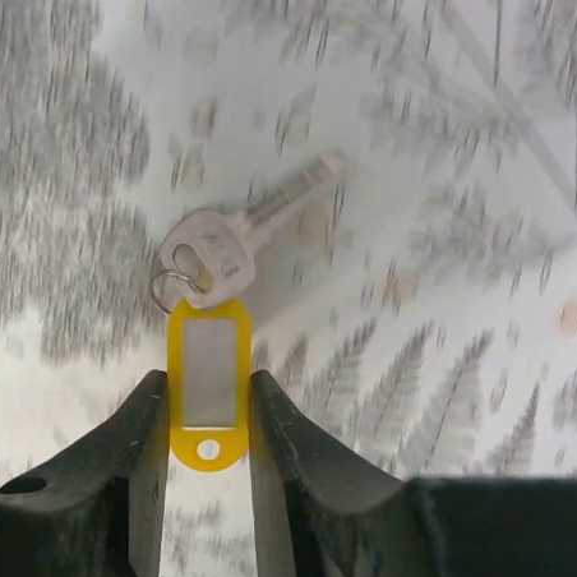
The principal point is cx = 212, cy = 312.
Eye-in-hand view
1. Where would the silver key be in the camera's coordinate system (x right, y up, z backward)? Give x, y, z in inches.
[0.1, 0.7, -5.7]
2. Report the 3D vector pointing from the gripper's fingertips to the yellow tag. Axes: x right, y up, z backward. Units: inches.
[0.0, 0.5, 0.0]
